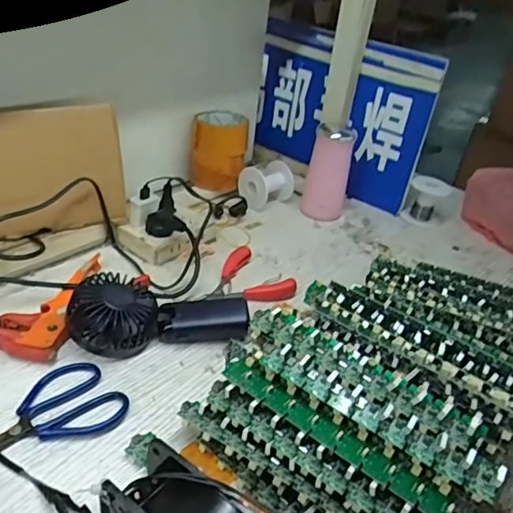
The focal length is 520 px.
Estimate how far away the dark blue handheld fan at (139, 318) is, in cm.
54.6
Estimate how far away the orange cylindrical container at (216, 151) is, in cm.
82.8
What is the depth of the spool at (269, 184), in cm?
83.2
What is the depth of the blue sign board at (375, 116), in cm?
87.2
